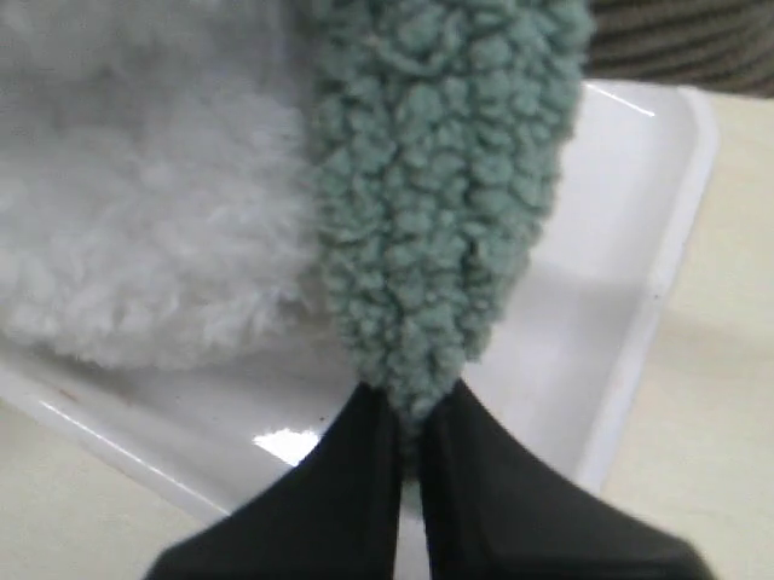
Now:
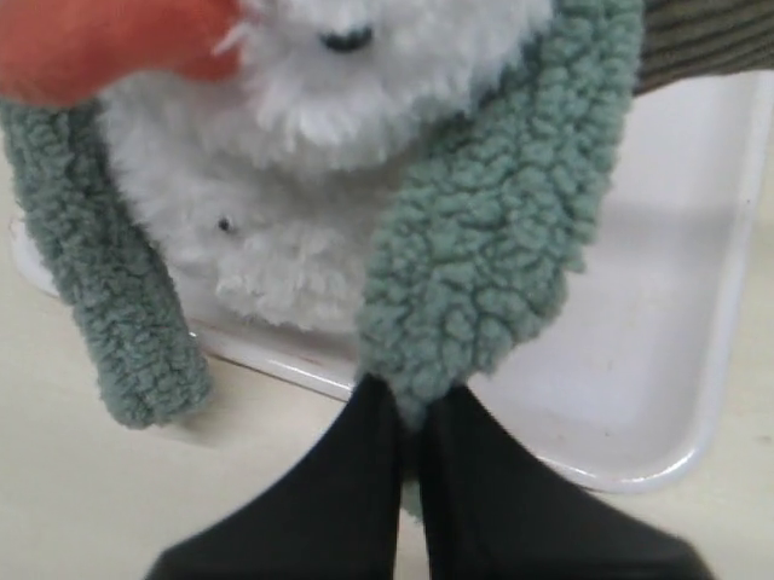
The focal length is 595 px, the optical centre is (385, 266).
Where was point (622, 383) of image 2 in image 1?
hidden
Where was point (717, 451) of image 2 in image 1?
out of view
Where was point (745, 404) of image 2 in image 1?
hidden
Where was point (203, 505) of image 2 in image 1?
out of view
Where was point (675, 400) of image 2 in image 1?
hidden
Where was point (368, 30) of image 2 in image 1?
out of view
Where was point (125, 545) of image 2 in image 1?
out of view
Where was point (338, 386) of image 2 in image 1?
[97, 436]
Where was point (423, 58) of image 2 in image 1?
out of view
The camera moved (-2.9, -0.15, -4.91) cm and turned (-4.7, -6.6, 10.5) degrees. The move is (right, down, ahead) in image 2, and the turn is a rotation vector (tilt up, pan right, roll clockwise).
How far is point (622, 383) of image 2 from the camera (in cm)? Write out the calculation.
In image 1: hidden, so can't triangulate
Depth by eye ≈ 20.1 cm
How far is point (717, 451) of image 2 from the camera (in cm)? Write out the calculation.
In image 1: out of view, so can't triangulate
Depth by eye ≈ 19.1 cm
